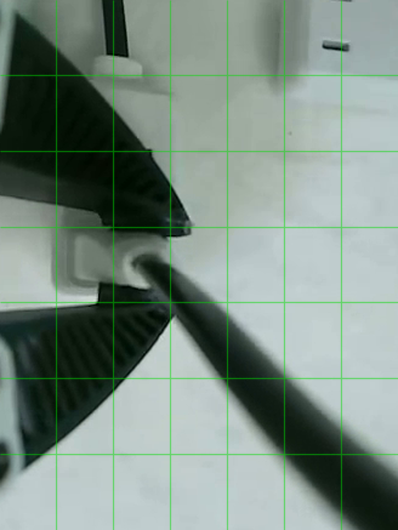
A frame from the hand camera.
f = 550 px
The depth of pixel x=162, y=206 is 11.9 cm.
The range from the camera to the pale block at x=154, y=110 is 12.8 cm.
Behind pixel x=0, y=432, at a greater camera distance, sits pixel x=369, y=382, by 6.7 cm.
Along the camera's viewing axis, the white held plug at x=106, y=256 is 12.3 cm out.
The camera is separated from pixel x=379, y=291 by 14.5 cm.
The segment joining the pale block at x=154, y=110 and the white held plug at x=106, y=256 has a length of 3.5 cm.
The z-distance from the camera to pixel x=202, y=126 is 14.1 cm.
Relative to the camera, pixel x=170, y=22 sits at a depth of 14.1 cm.
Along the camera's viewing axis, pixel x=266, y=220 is 14.3 cm out.
